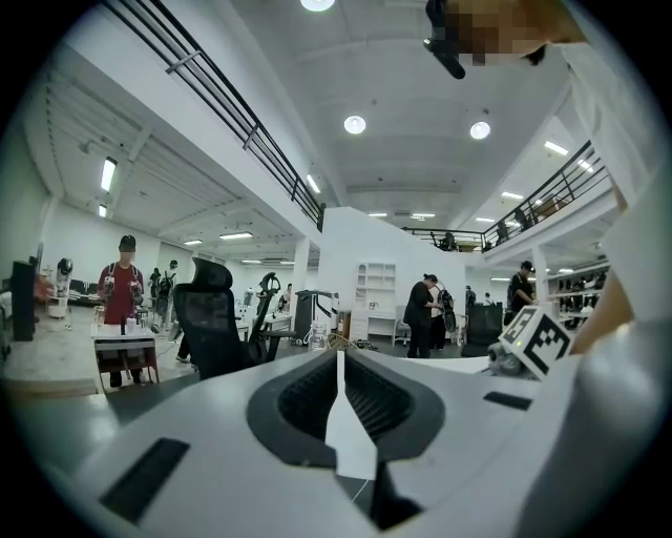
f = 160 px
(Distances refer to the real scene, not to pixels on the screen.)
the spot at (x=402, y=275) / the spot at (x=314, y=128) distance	4.60 m
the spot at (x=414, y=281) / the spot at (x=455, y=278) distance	1.19 m
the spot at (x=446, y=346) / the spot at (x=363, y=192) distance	6.65 m
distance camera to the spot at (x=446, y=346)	3.16 m
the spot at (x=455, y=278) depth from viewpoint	3.60 m
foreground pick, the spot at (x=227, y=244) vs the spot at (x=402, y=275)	the spot at (x=402, y=275)
